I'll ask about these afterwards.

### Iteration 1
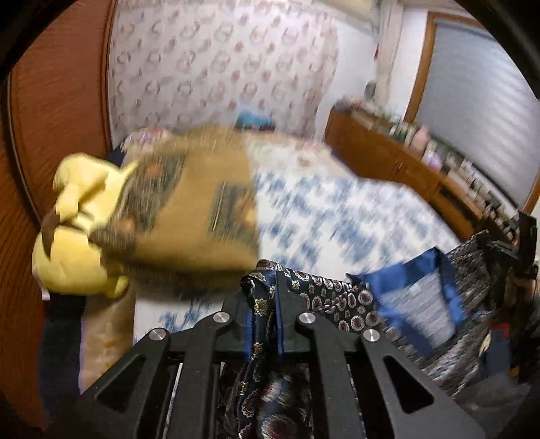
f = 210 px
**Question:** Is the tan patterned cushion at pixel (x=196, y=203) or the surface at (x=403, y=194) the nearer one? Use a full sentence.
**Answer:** Looking at the tan patterned cushion at pixel (x=196, y=203) and the surface at (x=403, y=194), what sits nearer the lens is the tan patterned cushion at pixel (x=196, y=203).


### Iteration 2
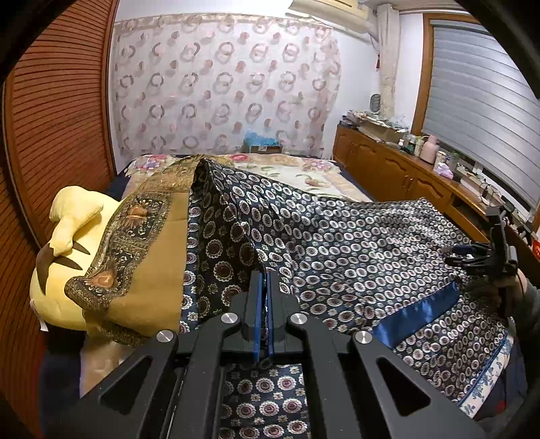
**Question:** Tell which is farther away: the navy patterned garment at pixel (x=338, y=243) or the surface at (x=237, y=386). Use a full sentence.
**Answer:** For the navy patterned garment at pixel (x=338, y=243) versus the surface at (x=237, y=386), the deeper object is the navy patterned garment at pixel (x=338, y=243).

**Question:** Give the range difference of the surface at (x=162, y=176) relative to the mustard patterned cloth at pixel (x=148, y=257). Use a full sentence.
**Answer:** Behind the mustard patterned cloth at pixel (x=148, y=257), at a greater camera distance, sits the surface at (x=162, y=176), by 10.2 centimeters.

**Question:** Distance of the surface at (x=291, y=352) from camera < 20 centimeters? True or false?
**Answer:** True


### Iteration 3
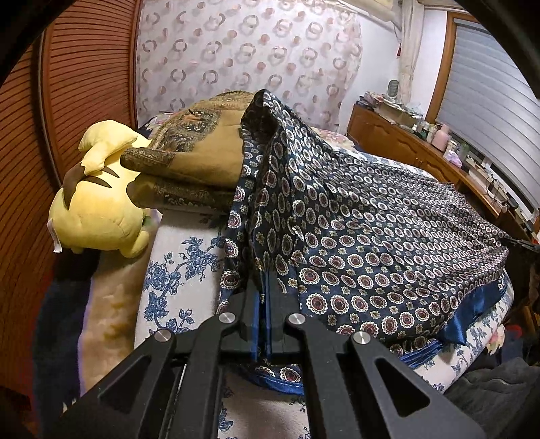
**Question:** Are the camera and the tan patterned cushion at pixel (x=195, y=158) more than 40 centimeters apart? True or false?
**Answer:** False

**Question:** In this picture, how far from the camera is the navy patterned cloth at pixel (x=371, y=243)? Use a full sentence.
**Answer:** In camera coordinates, the navy patterned cloth at pixel (x=371, y=243) has a depth of 19.9 centimeters.

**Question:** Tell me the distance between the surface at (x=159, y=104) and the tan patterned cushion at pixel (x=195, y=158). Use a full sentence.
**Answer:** The real-world distance between the surface at (x=159, y=104) and the tan patterned cushion at pixel (x=195, y=158) is approximately 202.4 centimeters.

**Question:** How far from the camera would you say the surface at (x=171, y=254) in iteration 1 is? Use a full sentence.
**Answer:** The surface at (x=171, y=254) in iteration 1 is at a depth of 16.8 centimeters.

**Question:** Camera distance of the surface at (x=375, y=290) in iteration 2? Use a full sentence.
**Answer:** Relative to the camera, the surface at (x=375, y=290) in iteration 2 sits at a depth of 23.1 centimeters.


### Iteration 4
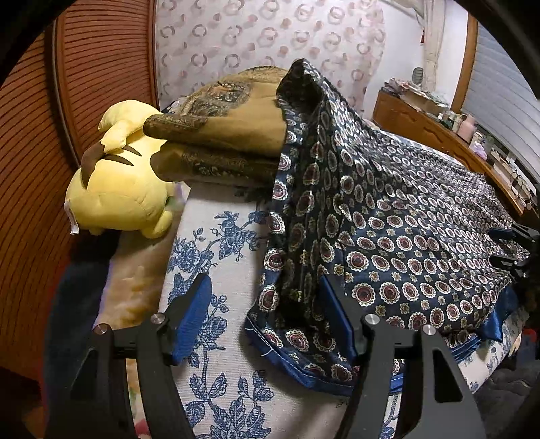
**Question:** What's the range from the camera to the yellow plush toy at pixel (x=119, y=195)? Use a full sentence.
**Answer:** Judging by eye, the yellow plush toy at pixel (x=119, y=195) is 30.2 centimeters from the camera.

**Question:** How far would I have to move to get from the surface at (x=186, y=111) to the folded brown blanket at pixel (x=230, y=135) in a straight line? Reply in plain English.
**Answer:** Straight-line distance, the surface at (x=186, y=111) to the folded brown blanket at pixel (x=230, y=135): 11.7 centimeters.


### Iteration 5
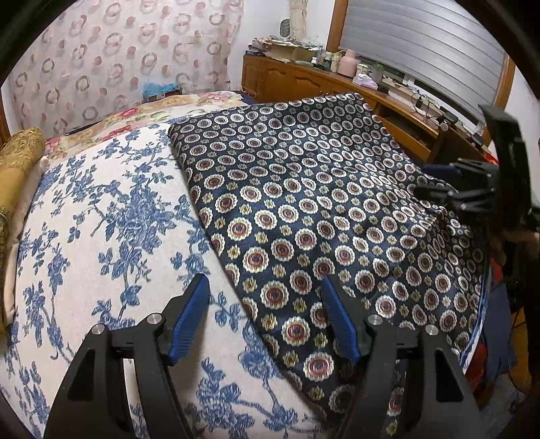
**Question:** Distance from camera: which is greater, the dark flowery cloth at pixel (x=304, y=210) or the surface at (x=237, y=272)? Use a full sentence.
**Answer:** Of the dark flowery cloth at pixel (x=304, y=210) and the surface at (x=237, y=272), the one farther from the camera is the dark flowery cloth at pixel (x=304, y=210).


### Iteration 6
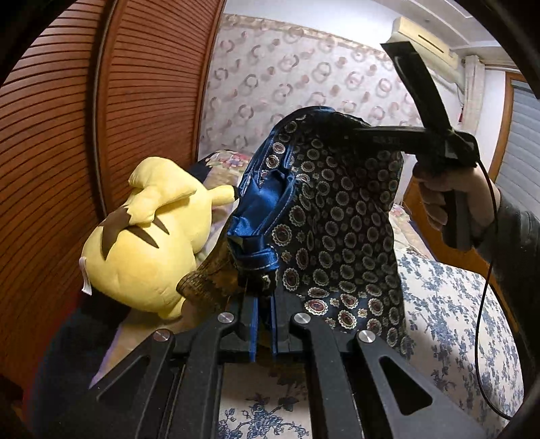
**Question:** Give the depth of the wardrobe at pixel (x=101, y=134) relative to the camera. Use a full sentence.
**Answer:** From the lens, the wardrobe at pixel (x=101, y=134) is about 39.0 centimeters away.

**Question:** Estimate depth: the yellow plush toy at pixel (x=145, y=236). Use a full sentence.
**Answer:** The camera sees the yellow plush toy at pixel (x=145, y=236) at a depth of 33.8 centimeters.

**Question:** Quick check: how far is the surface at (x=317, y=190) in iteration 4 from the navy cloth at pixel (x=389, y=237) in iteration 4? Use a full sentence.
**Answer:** In the real scene, the surface at (x=317, y=190) in iteration 4 and the navy cloth at pixel (x=389, y=237) in iteration 4 are separated by 7.9 centimeters, point to point.

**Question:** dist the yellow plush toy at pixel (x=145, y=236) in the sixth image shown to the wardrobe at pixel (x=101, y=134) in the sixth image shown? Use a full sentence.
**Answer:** The straight-line distance between the yellow plush toy at pixel (x=145, y=236) in the sixth image shown and the wardrobe at pixel (x=101, y=134) in the sixth image shown is 34.9 centimeters.

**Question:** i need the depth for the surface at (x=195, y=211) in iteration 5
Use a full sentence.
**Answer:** Relative to the camera, the surface at (x=195, y=211) in iteration 5 sits at a depth of 16.0 centimeters.

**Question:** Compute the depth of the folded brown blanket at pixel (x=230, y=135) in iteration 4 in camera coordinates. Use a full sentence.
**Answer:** The folded brown blanket at pixel (x=230, y=135) in iteration 4 is at a depth of 14.6 centimeters.

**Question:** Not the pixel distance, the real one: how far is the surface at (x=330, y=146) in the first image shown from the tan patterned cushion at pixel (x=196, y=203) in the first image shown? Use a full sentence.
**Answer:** Taking depth into account, the surface at (x=330, y=146) in the first image shown and the tan patterned cushion at pixel (x=196, y=203) in the first image shown are 225.5 centimeters apart.

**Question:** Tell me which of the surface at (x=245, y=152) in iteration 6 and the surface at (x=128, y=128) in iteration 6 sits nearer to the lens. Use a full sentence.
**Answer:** When the surface at (x=245, y=152) in iteration 6 and the surface at (x=128, y=128) in iteration 6 are compared by distance to the camera, the closer is the surface at (x=128, y=128) in iteration 6.

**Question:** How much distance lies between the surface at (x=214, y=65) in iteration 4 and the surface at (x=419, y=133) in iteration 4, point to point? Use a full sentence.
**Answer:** The Euclidean distance from the surface at (x=214, y=65) in iteration 4 to the surface at (x=419, y=133) in iteration 4 measures 189.4 centimeters.

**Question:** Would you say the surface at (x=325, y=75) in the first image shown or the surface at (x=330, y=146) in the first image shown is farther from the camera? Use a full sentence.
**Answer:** Checking the surface at (x=325, y=75) in the first image shown against the surface at (x=330, y=146) in the first image shown, the farther from the camera turns out to be the surface at (x=330, y=146) in the first image shown.

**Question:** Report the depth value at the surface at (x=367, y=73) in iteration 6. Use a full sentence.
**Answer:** Looking through the camera, the surface at (x=367, y=73) in iteration 6 is about 136.6 centimeters away.

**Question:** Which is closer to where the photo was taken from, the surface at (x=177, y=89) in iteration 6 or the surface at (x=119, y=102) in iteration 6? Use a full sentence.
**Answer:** Of the surface at (x=119, y=102) in iteration 6 and the surface at (x=177, y=89) in iteration 6, the one nearer the lens is the surface at (x=119, y=102) in iteration 6.

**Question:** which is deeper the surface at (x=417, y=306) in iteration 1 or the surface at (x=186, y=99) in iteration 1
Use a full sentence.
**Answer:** Comparing how far the surface at (x=417, y=306) in iteration 1 and the surface at (x=186, y=99) in iteration 1 are from the camera, the farther is the surface at (x=186, y=99) in iteration 1.

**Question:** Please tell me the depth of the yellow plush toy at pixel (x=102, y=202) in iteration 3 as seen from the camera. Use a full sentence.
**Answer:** The estimated depth of the yellow plush toy at pixel (x=102, y=202) in iteration 3 from the camera is 30.5 centimeters.

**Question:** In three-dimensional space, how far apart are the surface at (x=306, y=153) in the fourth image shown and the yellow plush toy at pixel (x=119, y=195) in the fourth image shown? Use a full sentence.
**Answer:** The Euclidean distance from the surface at (x=306, y=153) in the fourth image shown to the yellow plush toy at pixel (x=119, y=195) in the fourth image shown measures 33.0 centimeters.

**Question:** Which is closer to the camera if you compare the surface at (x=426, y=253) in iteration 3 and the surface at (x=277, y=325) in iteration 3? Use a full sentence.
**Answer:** Comparing the surface at (x=426, y=253) in iteration 3 and the surface at (x=277, y=325) in iteration 3, the smaller distance from the camera belongs to the surface at (x=277, y=325) in iteration 3.

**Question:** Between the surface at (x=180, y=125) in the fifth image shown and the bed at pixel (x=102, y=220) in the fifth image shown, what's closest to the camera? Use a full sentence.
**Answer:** Measured from the camera, the closer of the surface at (x=180, y=125) in the fifth image shown and the bed at pixel (x=102, y=220) in the fifth image shown is the bed at pixel (x=102, y=220) in the fifth image shown.

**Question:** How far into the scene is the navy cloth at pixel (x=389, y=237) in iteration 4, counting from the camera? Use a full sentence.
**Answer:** The navy cloth at pixel (x=389, y=237) in iteration 4 lies at roughly 15.2 centimeters from the camera.

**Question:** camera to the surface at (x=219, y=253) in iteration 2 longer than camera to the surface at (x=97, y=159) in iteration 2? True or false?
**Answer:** False

